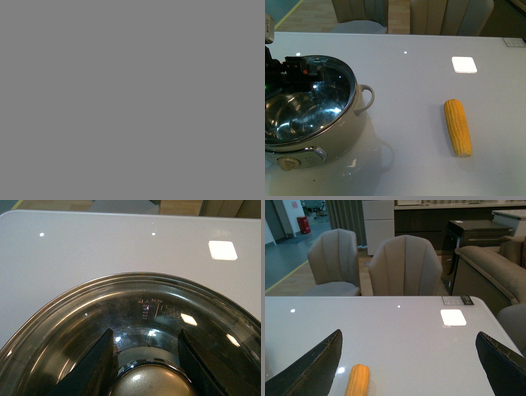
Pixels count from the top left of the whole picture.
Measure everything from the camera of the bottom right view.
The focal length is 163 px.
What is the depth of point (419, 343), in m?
0.57
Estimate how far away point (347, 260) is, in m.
1.29
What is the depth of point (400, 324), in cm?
65.1
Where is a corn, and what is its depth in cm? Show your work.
Position in the image: (357, 379)
Endpoints: (348, 379), (368, 383)
Apparent size = √((368 - 348)² + (383 - 379)²) = 20 px
Physical size ≈ 4.9 cm
Depth = focal length × physical size / apparent size = 163 × 4.9 / 20 = 39.9 cm
